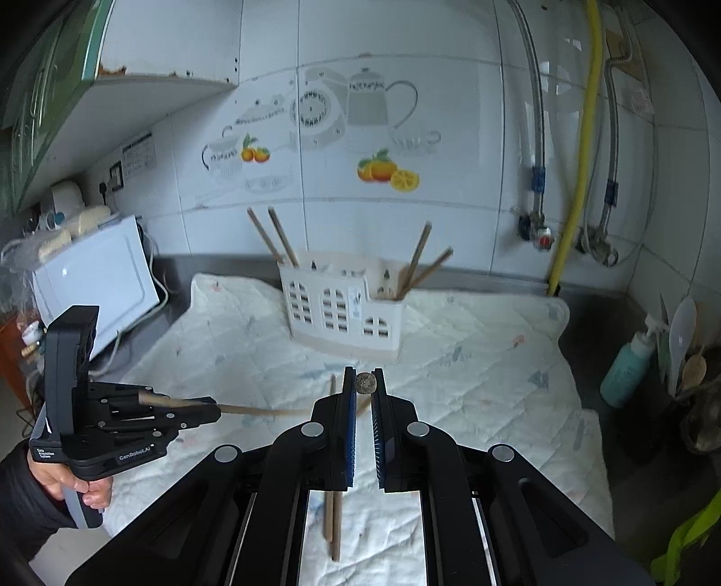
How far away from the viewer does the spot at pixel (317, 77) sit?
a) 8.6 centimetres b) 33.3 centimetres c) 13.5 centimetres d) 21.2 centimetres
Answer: b) 33.3 centimetres
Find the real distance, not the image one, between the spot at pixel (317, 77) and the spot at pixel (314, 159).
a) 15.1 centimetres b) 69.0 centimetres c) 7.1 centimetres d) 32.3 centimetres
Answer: a) 15.1 centimetres
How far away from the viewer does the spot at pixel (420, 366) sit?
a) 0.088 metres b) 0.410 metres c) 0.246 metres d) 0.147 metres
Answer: b) 0.410 metres
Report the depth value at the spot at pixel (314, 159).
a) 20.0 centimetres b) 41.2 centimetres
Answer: b) 41.2 centimetres
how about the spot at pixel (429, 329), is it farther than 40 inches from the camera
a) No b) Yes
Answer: a) No
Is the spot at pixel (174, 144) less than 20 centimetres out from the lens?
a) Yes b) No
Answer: b) No
